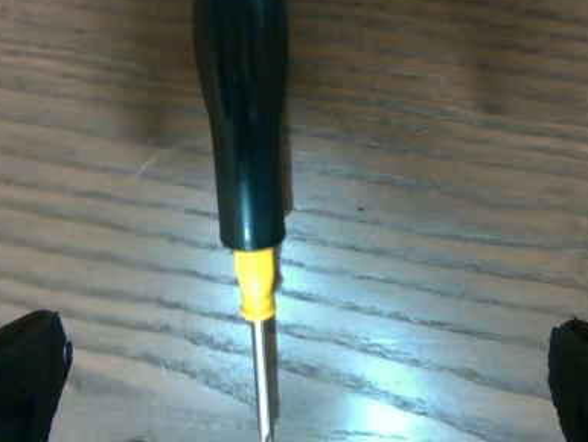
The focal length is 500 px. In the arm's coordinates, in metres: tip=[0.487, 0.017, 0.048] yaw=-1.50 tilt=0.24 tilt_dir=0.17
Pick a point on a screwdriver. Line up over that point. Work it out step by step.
Screwdriver: at (239, 5)
Spot straight below the gripper: (311, 243)
Error right in the image ≈ -0.016 m
Error up in the image ≈ 0.065 m
Image right, in the arm's axes = (cos(yaw), sin(yaw)) = (cos(-1.50), sin(-1.50)) = (0.071, -0.997)
Image up, in the arm's axes = (-sin(yaw), cos(yaw)) = (0.997, 0.071)
Move = error right × image right + error up × image up = -0.016 × (0.071, -0.997) + 0.065 × (0.997, 0.071) = (0.064, 0.021) m
New position = tip + move = (0.487, 0.017) + (0.064, 0.021) = (0.551, 0.038) m
Length of the move = √(0.064² + 0.021²) = 0.067 m
Lined up before the move (within 0.02 m)? 0.067 ≥ 0.02, so no
